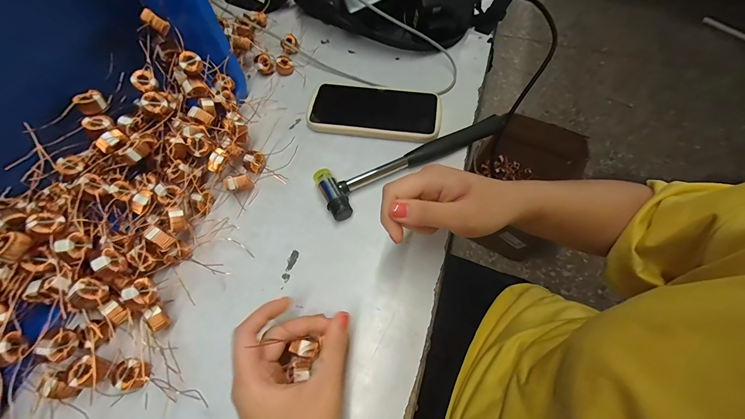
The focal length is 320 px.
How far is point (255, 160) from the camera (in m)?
0.35
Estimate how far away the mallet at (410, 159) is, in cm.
37.4
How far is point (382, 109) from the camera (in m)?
0.40
